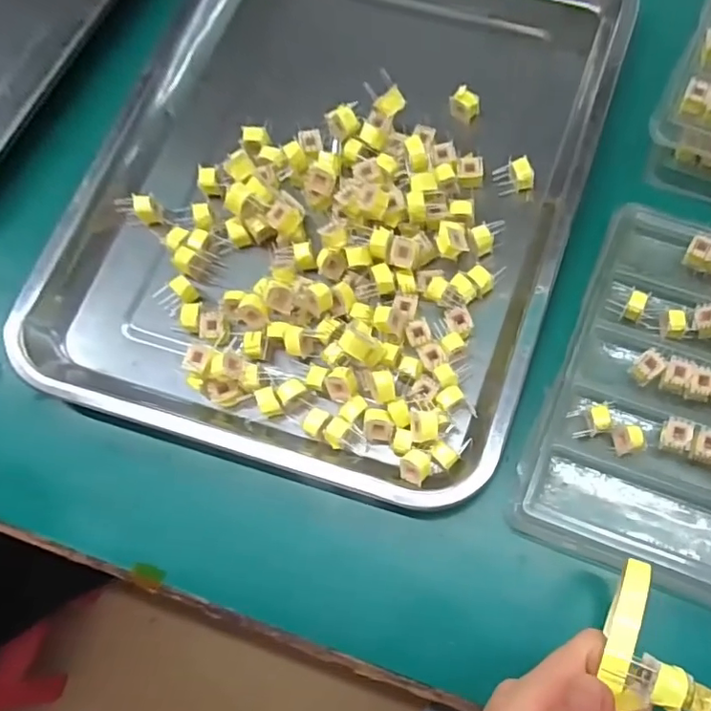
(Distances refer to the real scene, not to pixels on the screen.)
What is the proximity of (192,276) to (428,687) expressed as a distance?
27.8 centimetres

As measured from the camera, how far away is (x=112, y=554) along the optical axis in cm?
31.8

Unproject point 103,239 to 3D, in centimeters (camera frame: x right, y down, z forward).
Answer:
(-14.8, -6.4, 39.6)

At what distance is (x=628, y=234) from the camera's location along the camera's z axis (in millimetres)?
320

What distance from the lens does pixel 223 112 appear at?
0.435 meters

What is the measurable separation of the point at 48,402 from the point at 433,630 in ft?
0.841

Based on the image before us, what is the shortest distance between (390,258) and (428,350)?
0.190ft

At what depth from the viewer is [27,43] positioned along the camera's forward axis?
0.481m

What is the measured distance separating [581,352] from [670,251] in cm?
8.9

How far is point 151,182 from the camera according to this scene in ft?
1.330

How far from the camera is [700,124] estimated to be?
0.312 metres

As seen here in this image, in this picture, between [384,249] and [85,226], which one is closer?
[384,249]

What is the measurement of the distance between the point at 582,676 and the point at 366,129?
0.335 meters

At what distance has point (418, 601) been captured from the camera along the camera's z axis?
274 mm

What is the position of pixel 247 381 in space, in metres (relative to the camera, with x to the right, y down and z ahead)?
(-0.057, 0.019, 0.328)

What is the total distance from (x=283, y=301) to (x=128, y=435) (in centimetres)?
11.8

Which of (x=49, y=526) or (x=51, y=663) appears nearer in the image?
(x=49, y=526)

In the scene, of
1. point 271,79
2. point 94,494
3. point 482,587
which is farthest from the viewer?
point 271,79

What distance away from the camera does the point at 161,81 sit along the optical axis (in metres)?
0.432

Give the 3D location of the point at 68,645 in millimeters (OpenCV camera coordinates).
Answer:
(-509, 531, 1013)

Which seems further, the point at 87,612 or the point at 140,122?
the point at 87,612

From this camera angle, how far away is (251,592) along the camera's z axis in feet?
0.972

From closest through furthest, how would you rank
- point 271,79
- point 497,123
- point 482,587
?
point 482,587, point 497,123, point 271,79
